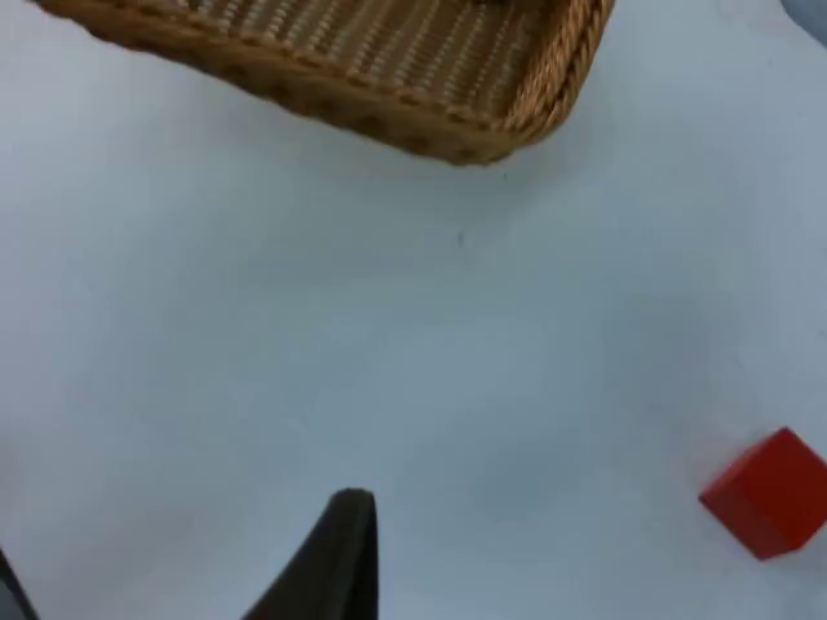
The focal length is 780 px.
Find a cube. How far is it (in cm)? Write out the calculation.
Location: (773, 492)
Edges: (734, 536), (817, 453)
Apparent span = √((817 - 734)² + (536 - 453)²) = 117 px
Physical span ≈ 6.6 cm
Depth = focal length × physical span / apparent span = 780 × 6.6 / 117 = 44.0 cm
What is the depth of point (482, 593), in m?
0.44
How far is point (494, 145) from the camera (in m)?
0.41
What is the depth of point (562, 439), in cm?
47.9
